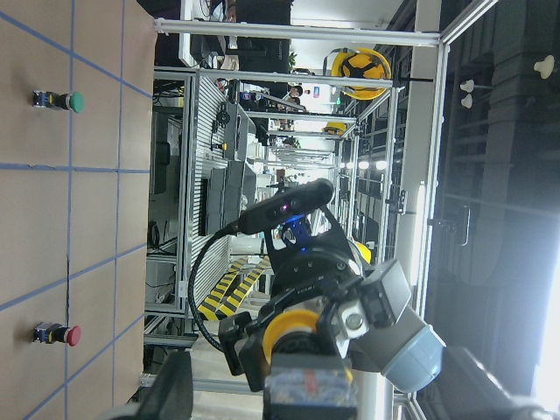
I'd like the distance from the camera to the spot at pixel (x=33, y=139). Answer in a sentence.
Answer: Looking through the camera, the spot at pixel (x=33, y=139) is about 747 millimeters away.
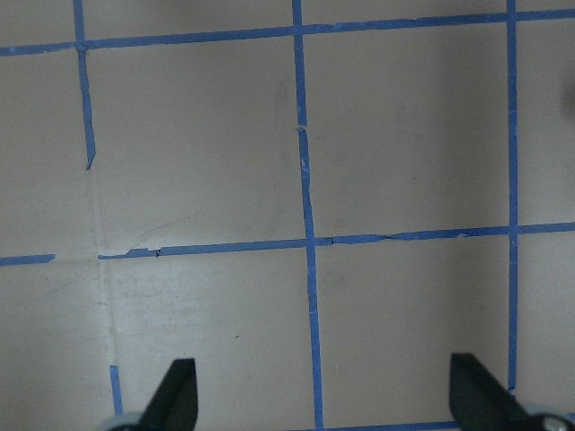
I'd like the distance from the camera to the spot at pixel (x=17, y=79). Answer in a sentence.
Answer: Looking through the camera, the spot at pixel (x=17, y=79) is about 471 millimeters away.
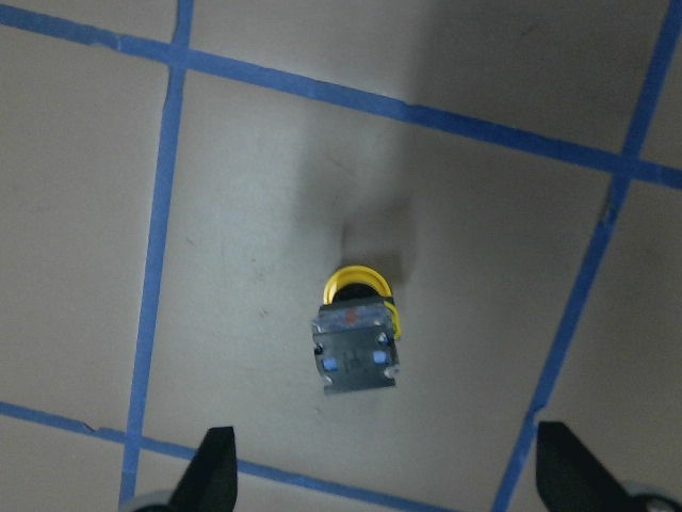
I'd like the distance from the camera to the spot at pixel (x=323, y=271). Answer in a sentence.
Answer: Looking through the camera, the spot at pixel (x=323, y=271) is about 283 millimeters away.
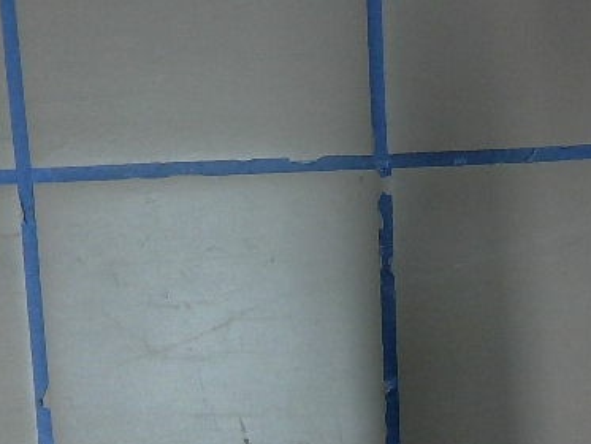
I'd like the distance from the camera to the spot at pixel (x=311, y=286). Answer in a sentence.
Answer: Looking through the camera, the spot at pixel (x=311, y=286) is about 509 millimeters away.
